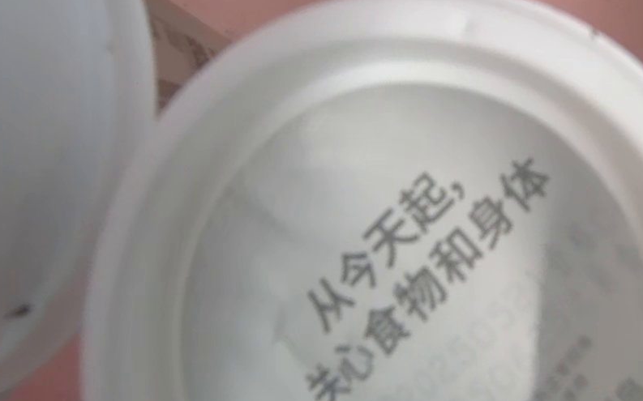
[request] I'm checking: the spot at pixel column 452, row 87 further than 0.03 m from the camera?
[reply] yep
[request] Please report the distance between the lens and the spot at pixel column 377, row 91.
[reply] roughly 0.056 m
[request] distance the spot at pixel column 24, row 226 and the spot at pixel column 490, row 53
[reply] roughly 0.053 m
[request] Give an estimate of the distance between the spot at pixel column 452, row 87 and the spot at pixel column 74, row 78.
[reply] roughly 0.043 m
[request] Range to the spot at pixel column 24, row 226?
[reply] roughly 0.067 m
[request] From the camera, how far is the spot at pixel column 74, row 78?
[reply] roughly 0.067 m
